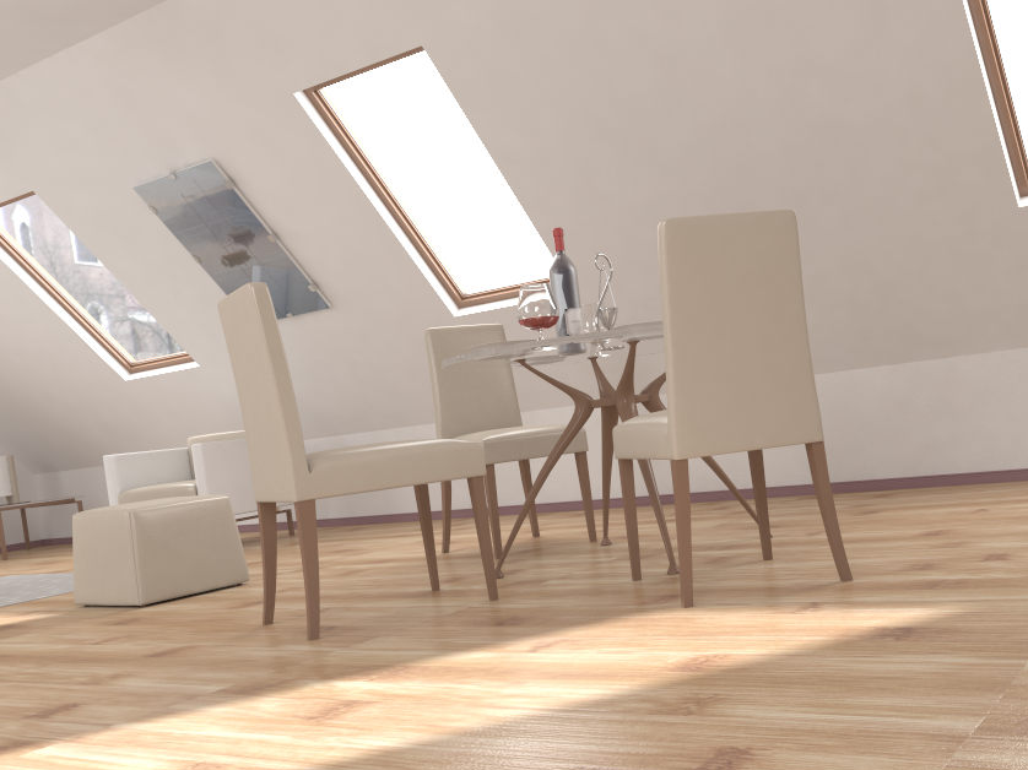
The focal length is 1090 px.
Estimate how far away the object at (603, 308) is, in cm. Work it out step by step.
Opposite edges: (604, 253), (606, 330)
Real size ≈ 27.1 cm
Apparent size = sqrt((606 - 604)^2 + (330 - 253)^2) = 77 px
Depth = focal length * real size / apparent size = 1090 * 27.1 / 77 = 383.6 cm
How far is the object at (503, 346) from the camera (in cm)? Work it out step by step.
Opposite edges: (466, 350), (539, 345)
Real size ≈ 24.2 cm
Apparent size = sqrt((539 - 466)^2 + (350 - 345)^2) = 73 px
Depth = focal length * real size / apparent size = 1090 * 24.2 / 73 = 361.3 cm
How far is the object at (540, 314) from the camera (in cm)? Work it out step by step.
Opposite edges: (540, 283), (540, 339)
Real size ≈ 17.7 cm
Apparent size = 339 - 283 = 56 px
Depth = focal length * real size / apparent size = 1090 * 17.7 / 56 = 344.5 cm
